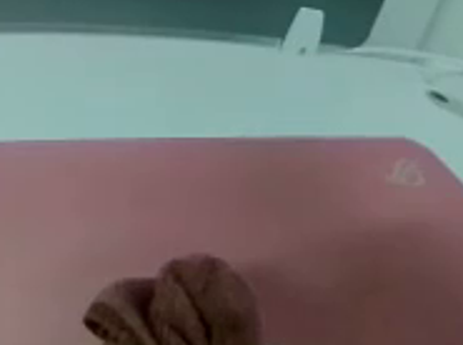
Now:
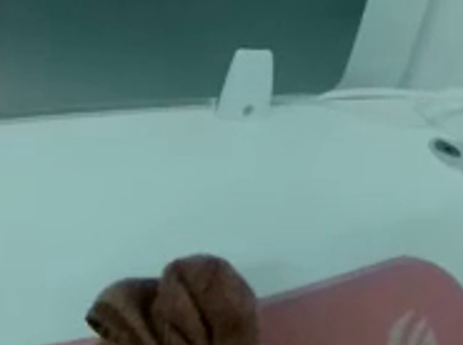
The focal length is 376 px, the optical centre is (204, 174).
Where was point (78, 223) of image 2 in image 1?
[211, 92]
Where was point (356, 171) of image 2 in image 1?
[373, 95]
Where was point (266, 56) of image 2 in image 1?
[319, 14]
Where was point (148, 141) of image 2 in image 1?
[240, 59]
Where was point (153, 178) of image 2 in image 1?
[249, 78]
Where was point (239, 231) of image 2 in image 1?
[304, 109]
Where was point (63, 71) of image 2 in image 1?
[190, 5]
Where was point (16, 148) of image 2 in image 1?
[155, 51]
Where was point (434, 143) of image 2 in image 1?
[429, 93]
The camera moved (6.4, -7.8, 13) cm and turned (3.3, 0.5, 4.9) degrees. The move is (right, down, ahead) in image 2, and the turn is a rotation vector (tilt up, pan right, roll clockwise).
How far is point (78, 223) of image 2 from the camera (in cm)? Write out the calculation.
Same point in image 1: (211, 92)
Lens distortion: small
Corrected for the turn = (211, 92) rotated by (-3.3, -0.5, -4.9) degrees = (202, 114)
Disparity in x = 202 - 78 = 124 px
Pixels from centre = 202 - 204 = -2 px
Depth = (focal length * move right - pixels from centre * move ahead) / disparity = (376 * 6.4 - (-2) * 13) / 124 = (2406.4 - (-26)) / 124 = 2432.4 / 124 = 19.6 cm
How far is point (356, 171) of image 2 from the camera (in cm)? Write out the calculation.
Same point in image 1: (373, 95)
Lens distortion: too large to triangulate
Estimated depth ≈ 26.9 cm
